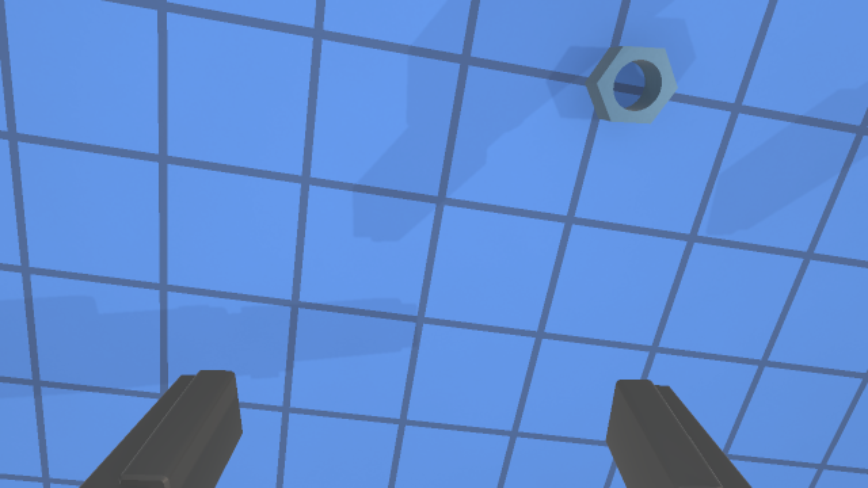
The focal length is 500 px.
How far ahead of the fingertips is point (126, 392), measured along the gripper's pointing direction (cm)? It's 3.6 centimeters.
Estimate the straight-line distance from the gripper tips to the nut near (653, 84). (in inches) Approximately 3.5 inches.
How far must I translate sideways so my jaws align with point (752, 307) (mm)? It comes to 91 millimeters right.
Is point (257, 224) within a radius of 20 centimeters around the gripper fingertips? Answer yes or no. yes
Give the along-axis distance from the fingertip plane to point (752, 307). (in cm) Point (752, 307) is 4.5 centimeters ahead.
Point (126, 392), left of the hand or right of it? Hmm, left.
